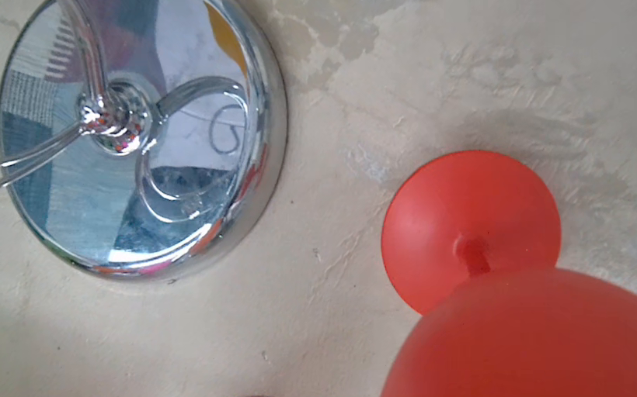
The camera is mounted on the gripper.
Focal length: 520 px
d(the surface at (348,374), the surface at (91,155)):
15.8 cm
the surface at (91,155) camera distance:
26.4 cm
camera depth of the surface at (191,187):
25.2 cm
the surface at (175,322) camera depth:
26.9 cm
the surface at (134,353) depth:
27.3 cm
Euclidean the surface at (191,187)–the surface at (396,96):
10.4 cm
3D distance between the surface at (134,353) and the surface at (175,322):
2.8 cm
